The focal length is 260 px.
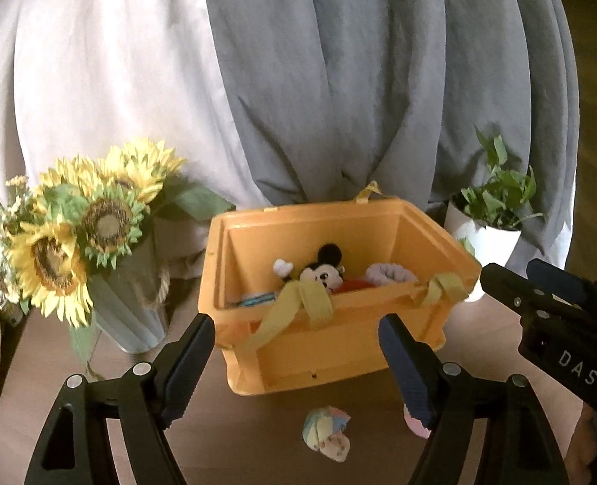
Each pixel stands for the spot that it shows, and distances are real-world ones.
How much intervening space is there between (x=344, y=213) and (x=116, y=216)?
0.287 metres

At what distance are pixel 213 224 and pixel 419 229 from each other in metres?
0.275

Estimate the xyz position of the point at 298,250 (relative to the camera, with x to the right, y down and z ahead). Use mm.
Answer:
(0, 12, 373)

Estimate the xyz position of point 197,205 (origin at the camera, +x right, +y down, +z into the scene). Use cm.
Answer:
(-13.2, -4.9, 32.1)

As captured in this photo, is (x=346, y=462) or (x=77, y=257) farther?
(x=346, y=462)

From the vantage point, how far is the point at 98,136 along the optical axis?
0.878 ft

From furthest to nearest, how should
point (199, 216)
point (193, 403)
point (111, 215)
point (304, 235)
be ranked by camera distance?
point (304, 235) → point (199, 216) → point (193, 403) → point (111, 215)

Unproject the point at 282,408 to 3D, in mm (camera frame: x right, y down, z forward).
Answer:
(-17, 187, 250)

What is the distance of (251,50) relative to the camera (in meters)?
0.274

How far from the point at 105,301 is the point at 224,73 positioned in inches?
14.06

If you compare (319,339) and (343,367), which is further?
(343,367)

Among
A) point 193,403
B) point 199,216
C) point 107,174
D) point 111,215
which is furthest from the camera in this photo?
point 199,216

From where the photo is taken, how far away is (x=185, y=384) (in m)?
0.074

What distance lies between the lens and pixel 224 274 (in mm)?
256

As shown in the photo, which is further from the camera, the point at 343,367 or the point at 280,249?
the point at 280,249

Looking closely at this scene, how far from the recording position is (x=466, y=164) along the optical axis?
1.343ft

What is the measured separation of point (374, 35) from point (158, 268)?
0.451 meters

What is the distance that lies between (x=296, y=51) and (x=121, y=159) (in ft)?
0.800

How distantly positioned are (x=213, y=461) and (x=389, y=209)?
403 mm

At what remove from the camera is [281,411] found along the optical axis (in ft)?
0.809

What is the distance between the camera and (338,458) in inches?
6.54

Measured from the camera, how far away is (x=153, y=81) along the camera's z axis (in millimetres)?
249

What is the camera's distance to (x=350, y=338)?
249 millimetres
